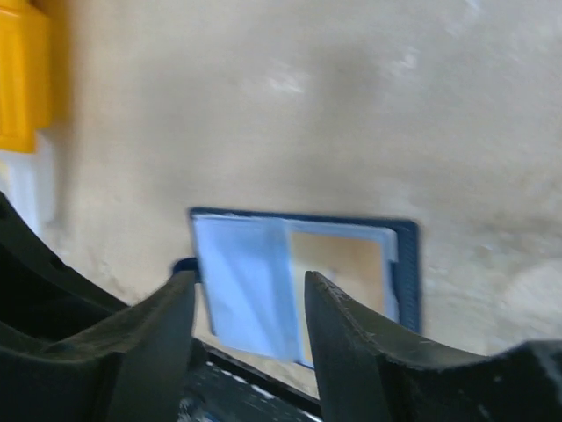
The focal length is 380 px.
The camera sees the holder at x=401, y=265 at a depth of 19.1 centimeters.
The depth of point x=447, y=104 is 16.0 centimeters.
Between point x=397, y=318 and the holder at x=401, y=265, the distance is 3.0 centimeters.
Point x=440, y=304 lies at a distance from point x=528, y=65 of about 10.7 centimeters.
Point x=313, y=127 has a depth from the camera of 19.8 centimeters.
